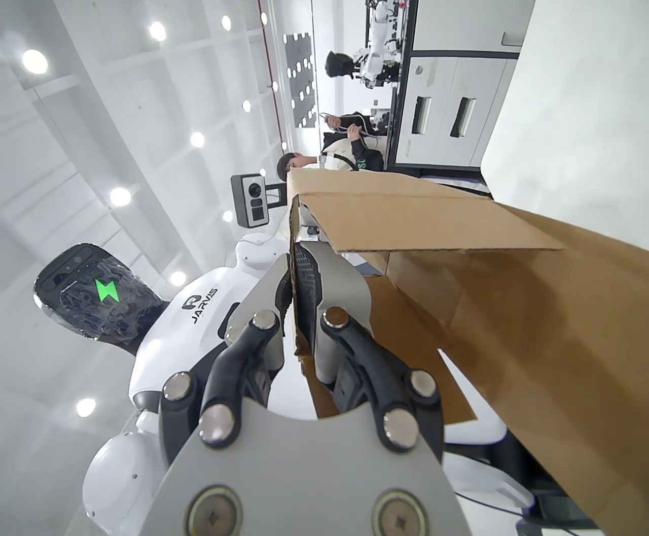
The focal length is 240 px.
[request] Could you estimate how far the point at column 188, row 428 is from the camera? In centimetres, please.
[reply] Around 6.1 centimetres.
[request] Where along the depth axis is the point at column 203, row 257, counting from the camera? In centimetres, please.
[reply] Close to 399.3 centimetres.
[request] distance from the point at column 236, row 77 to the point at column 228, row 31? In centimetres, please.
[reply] Approximately 78.5 centimetres.
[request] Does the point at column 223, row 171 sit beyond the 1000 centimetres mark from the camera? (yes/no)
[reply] no
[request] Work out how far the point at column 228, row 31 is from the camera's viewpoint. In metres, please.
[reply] Maybe 4.302 metres.
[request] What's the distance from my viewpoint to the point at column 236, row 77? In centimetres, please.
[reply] 464.3 centimetres, roughly.
